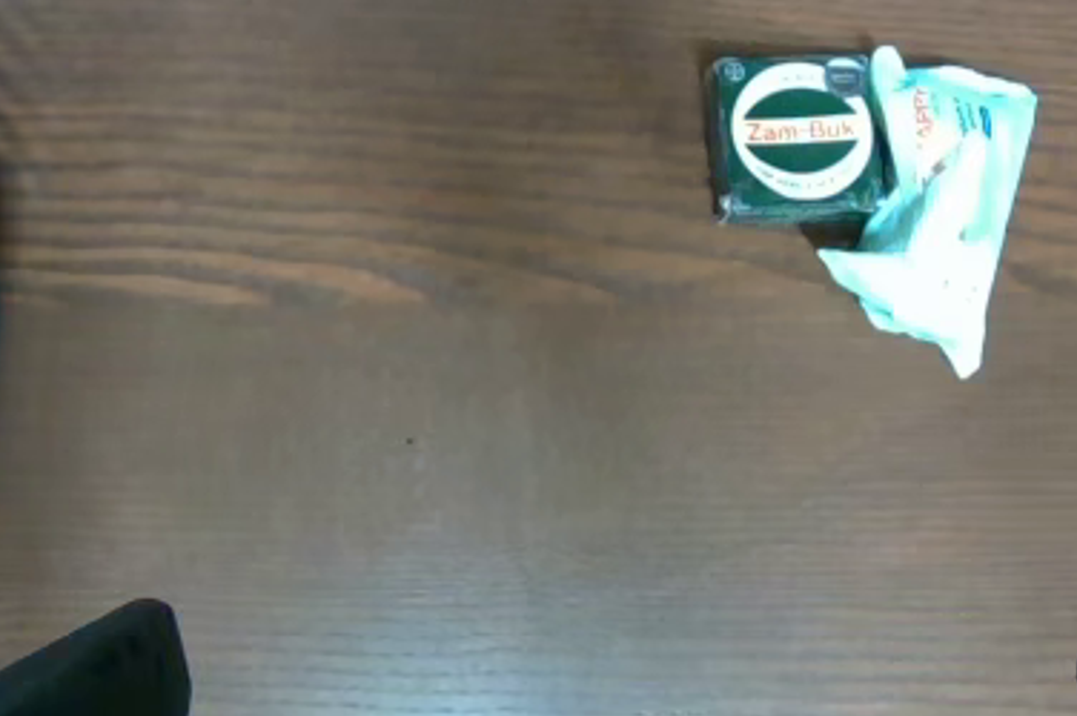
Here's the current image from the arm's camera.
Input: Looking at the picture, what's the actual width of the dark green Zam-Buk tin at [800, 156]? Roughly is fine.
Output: ~6 centimetres
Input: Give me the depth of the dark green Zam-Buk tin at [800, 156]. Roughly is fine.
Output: ~36 centimetres
